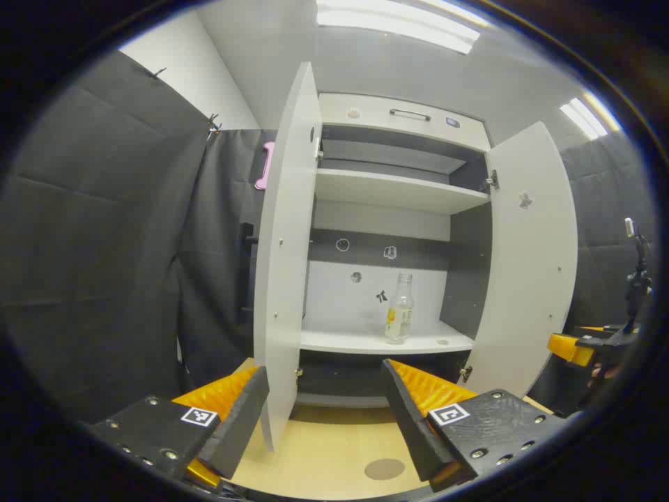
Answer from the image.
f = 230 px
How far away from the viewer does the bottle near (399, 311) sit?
21.1 inches
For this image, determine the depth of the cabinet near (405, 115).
19.9 inches
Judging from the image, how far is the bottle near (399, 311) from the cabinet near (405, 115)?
24.3 inches
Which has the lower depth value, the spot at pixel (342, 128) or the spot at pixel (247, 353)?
the spot at pixel (342, 128)
